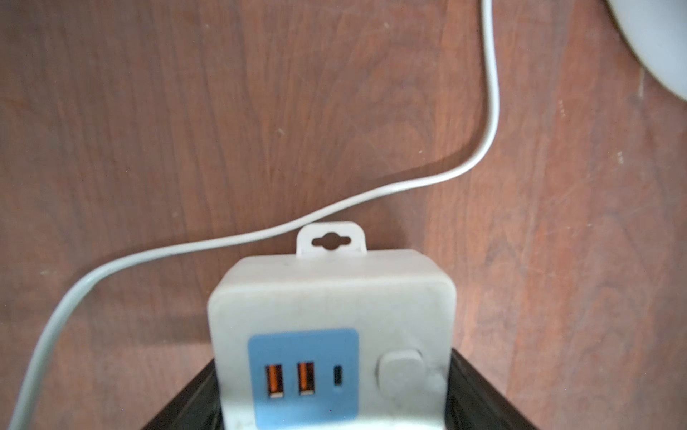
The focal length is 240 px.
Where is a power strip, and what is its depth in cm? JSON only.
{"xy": [332, 326], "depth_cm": 7.0}
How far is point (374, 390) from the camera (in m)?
0.074
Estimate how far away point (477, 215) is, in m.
0.110
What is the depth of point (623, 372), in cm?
14.7
